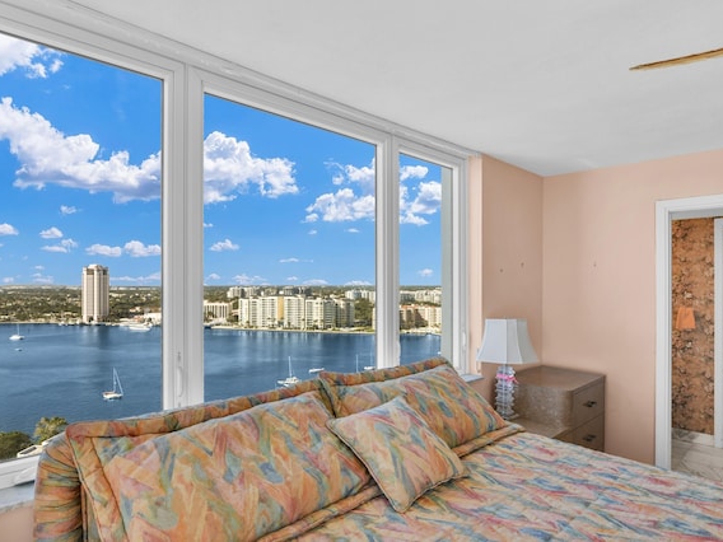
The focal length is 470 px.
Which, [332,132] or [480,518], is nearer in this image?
[480,518]

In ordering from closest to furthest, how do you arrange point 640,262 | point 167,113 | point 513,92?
point 167,113, point 513,92, point 640,262

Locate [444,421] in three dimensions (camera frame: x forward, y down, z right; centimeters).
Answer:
(225, 71, 39)

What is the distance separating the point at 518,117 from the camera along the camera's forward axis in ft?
9.37

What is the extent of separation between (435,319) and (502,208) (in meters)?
1.09

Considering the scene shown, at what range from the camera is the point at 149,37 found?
1900 mm

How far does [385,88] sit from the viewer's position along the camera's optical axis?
2.43 meters

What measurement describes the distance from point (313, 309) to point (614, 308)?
2.67 m

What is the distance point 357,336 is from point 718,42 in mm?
2234

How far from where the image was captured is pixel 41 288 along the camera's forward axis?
181 cm

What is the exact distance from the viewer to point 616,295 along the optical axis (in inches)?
155

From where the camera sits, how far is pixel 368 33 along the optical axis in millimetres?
1887

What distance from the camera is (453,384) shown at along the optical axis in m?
2.50

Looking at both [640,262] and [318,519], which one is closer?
[318,519]

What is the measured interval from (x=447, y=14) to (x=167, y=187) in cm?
134

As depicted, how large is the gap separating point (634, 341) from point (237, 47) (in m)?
3.61

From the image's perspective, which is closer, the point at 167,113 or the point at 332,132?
the point at 167,113

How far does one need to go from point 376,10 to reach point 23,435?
204 centimetres

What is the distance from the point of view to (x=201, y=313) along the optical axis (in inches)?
85.3

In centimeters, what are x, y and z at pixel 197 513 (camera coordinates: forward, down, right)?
(137, 71, -48)

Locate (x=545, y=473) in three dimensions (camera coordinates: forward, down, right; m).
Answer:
(2.04, 0.87, 0.79)

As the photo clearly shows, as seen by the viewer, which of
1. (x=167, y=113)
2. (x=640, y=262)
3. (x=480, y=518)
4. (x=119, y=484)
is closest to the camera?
(x=119, y=484)

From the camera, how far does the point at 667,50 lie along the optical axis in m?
2.03
